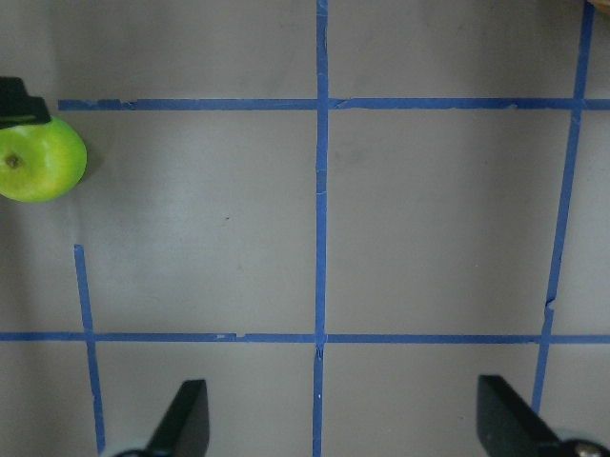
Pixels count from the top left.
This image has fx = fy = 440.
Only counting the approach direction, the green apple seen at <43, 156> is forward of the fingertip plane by 21.8 cm.
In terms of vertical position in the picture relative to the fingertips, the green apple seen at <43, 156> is further up.
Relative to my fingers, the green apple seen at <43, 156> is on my left.
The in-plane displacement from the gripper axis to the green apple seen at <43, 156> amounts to 23.2 cm left and 9.4 cm up.
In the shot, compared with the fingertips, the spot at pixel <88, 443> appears lower.
